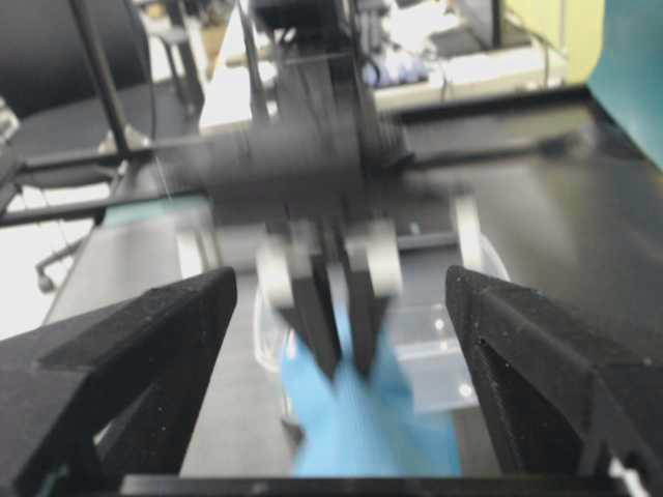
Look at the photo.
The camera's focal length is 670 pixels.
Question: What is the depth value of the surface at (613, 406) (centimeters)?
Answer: 7.8 centimeters

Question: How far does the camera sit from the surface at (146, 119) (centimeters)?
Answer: 169.0 centimeters

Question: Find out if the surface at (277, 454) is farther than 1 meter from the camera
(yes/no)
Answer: No

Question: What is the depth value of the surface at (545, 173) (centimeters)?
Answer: 77.1 centimeters

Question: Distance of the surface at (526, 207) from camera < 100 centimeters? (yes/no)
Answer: Yes

